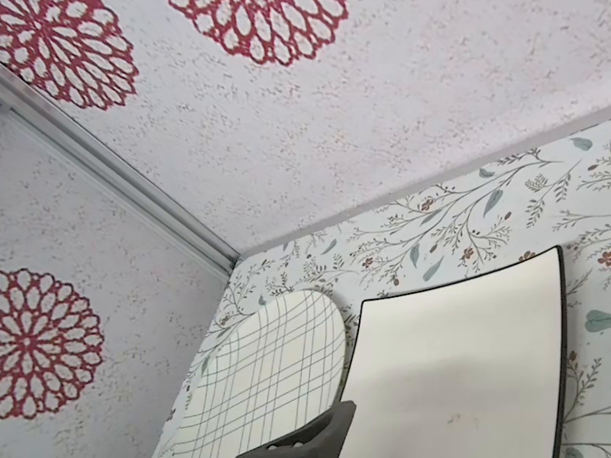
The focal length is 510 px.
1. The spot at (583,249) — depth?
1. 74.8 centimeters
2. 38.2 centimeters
2
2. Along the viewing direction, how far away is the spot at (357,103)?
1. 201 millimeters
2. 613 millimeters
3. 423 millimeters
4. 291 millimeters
2
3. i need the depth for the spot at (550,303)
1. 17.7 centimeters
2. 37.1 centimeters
2
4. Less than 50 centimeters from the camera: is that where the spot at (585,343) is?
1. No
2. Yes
2
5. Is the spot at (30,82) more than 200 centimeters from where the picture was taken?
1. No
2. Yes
1
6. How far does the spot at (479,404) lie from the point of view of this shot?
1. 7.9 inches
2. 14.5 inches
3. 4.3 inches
2
